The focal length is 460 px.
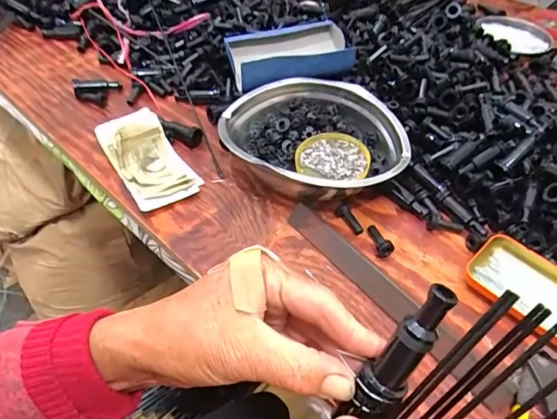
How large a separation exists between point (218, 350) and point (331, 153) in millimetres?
361

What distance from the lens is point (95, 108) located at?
649 millimetres

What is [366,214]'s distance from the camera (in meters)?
0.529

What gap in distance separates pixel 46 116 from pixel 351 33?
465 mm

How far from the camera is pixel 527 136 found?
54.8cm

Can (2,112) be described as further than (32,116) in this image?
Yes

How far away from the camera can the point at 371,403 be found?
234 mm

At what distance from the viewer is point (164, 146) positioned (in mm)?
580

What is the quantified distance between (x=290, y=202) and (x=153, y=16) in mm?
456

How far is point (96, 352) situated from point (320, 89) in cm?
46.2

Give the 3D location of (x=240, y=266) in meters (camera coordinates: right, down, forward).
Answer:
(-0.021, 0.031, 0.254)

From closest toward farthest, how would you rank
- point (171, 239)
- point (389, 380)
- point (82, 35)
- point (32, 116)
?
point (389, 380) → point (171, 239) → point (32, 116) → point (82, 35)

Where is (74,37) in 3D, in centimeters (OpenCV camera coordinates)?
(-34.3, -28.9, 77.5)

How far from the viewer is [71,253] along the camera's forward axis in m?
1.044

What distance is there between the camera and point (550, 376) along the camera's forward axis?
404 mm

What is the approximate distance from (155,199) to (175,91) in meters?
0.229

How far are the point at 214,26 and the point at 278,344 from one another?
0.611 m

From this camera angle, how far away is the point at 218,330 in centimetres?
23.5

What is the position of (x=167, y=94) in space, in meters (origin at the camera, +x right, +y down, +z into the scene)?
(-0.164, -0.170, 0.682)

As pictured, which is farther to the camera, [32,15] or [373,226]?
[32,15]

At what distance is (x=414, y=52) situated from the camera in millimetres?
669

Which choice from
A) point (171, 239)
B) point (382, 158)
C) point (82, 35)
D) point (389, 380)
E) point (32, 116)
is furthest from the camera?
point (82, 35)

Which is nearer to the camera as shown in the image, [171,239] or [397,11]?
[171,239]
